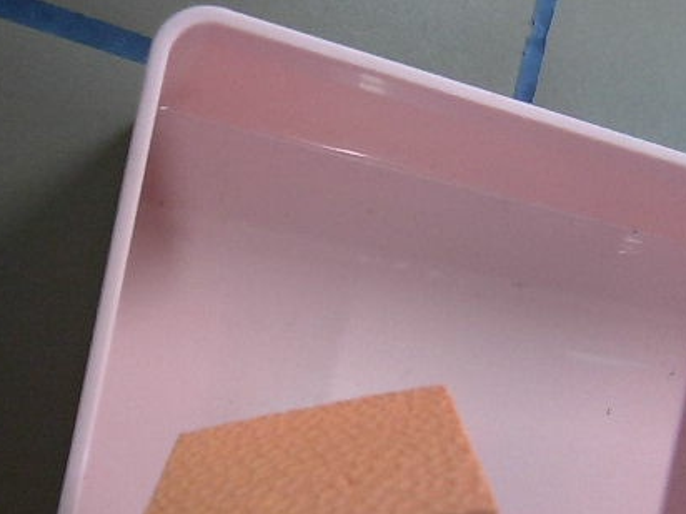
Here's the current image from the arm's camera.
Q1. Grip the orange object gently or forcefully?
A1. Gently

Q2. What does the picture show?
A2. A pink plastic bin with an orange, textured block inside it sits on a grey surface marked with blue lines.

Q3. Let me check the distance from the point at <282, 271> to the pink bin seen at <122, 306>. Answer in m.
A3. 0.060 metres.

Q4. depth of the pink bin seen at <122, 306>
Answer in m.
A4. 0.265 metres.

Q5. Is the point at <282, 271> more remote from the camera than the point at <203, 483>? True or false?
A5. True.

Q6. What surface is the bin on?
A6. Grey surface with blue lines

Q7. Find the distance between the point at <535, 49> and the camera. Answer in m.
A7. 0.330 metres.

